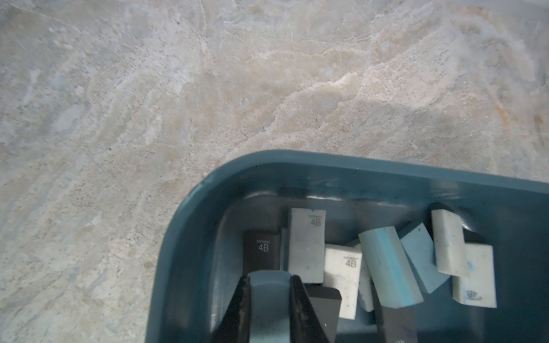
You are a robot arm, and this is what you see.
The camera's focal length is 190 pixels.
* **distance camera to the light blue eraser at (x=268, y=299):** 0.084 m
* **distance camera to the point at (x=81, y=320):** 0.126 m
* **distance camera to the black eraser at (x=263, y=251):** 0.127 m
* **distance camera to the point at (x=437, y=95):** 0.177 m
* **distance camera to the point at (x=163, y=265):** 0.075 m
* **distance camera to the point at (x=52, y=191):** 0.129 m
